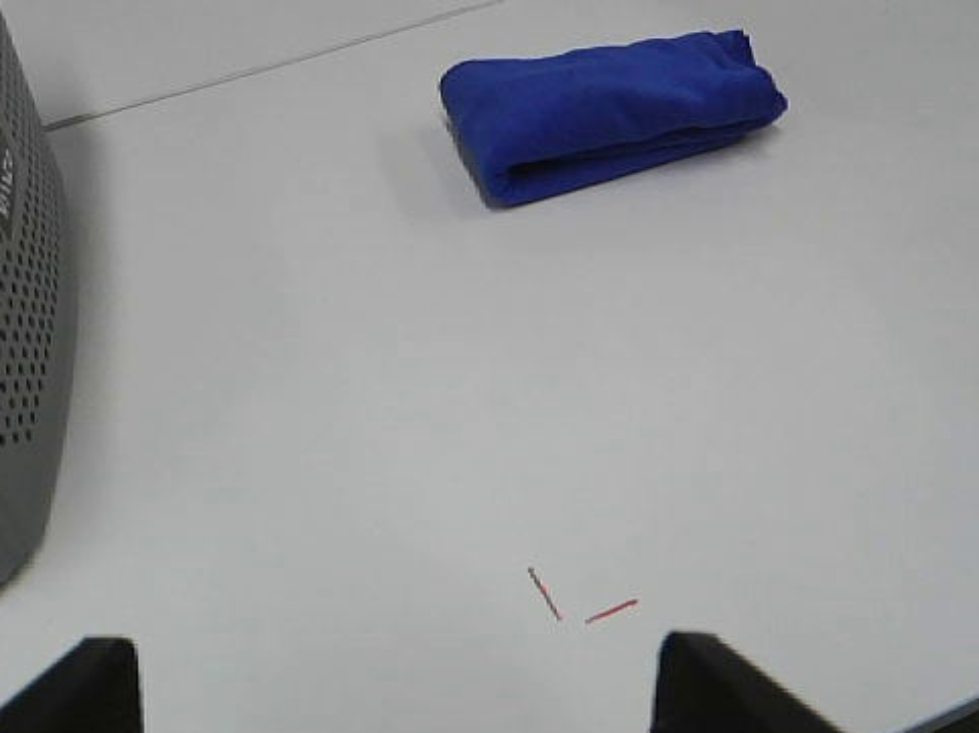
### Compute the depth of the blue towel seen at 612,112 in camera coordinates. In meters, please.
0.558 m

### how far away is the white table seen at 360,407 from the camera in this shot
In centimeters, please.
49.2 cm

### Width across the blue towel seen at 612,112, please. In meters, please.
0.073 m

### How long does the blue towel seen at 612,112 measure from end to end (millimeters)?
171 mm

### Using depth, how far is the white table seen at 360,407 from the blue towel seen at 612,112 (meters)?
0.225 m

